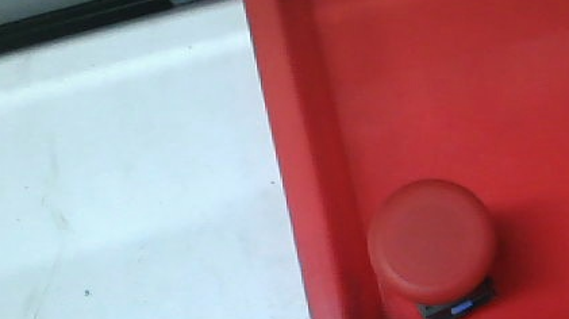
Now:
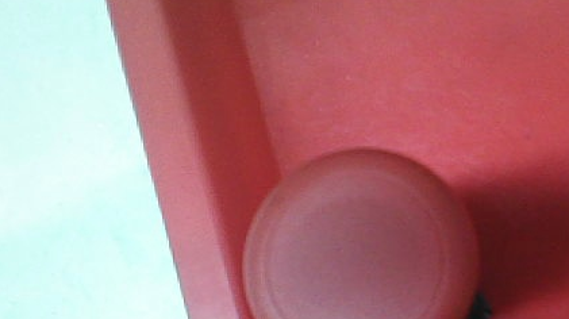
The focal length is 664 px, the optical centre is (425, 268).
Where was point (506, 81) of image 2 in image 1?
[509, 150]
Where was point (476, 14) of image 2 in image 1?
[491, 106]
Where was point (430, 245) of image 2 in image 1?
[472, 230]
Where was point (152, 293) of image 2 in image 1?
[263, 276]
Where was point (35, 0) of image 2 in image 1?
[194, 77]
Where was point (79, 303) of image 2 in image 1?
[212, 280]
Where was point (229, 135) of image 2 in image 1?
[331, 173]
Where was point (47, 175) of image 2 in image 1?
[196, 193]
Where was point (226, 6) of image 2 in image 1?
[328, 91]
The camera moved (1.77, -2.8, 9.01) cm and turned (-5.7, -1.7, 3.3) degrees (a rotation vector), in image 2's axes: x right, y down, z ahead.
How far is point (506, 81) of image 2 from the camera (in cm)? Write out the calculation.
In image 1: (509, 150)
Lens distortion: small
Without the rotation = (509, 150) rotated by (5.7, 1.7, -3.3) degrees = (522, 74)
Parallax in x = 522 - 506 = 16 px
Pixels from centre = 522 - 425 = 97 px
Depth = (focal length × move right - pixels from centre × move ahead) / parallax = (664 × 1.77 - 97 × 9.01) / 16 = (1175.28 - 873.97) / 16 = 301.31 / 16 = 18.8 cm
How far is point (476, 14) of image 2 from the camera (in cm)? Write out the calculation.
In image 1: (491, 106)
Lens distortion: small
Without the rotation = (491, 106) rotated by (5.7, 1.7, -3.3) degrees = (502, 29)
Parallax in x = 502 - 476 = 26 px
Pixels from centre = 502 - 425 = 77 px
Depth = (focal length × move right - pixels from centre × move ahead) / parallax = (664 × 1.77 - 77 × 9.01) / 26 = (1175.28 - 693.77) / 26 = 481.51 / 26 = 18.5 cm
